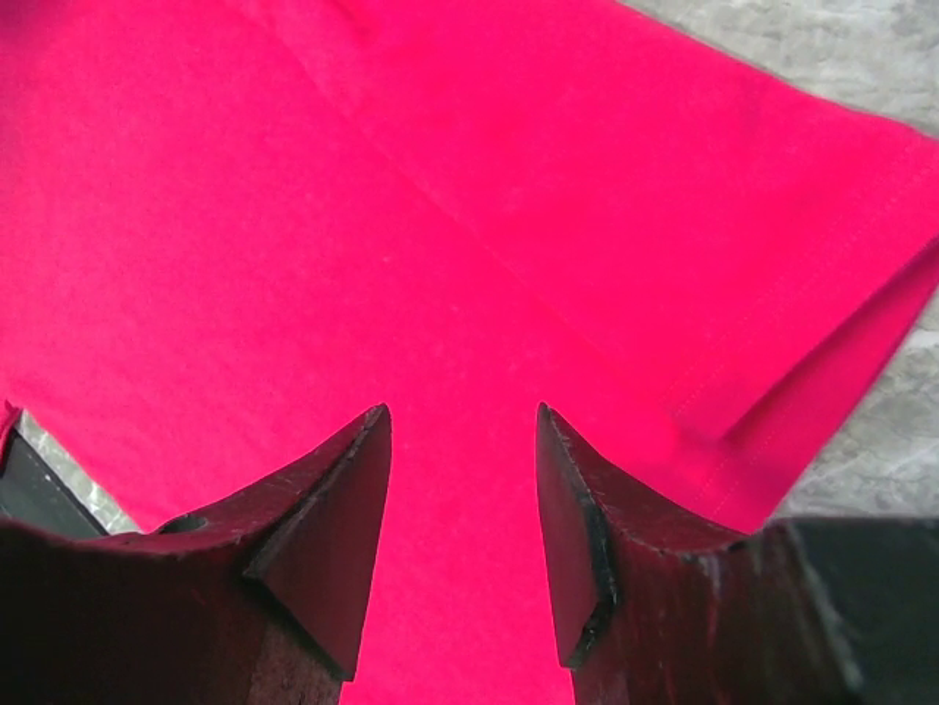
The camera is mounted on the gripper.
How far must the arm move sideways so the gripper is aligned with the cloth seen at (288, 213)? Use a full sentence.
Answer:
The left/right gap between the gripper fingers and the cloth seen at (288, 213) measures 3 inches to the left.
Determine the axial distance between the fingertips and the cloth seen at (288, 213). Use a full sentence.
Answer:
Counting only the direction the gripper points, the cloth seen at (288, 213) is ahead of the jaw tips by 5 inches.
